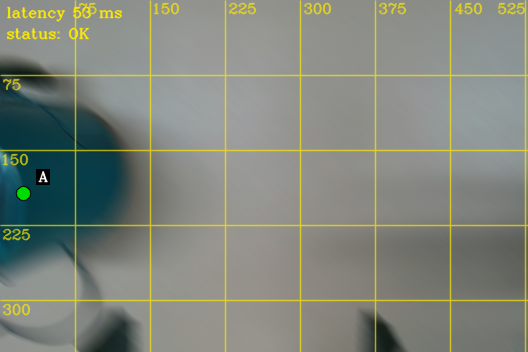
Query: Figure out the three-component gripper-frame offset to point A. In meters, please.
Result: left: 0.241 meters, up: 0.042 meters and forward: 0.229 meters
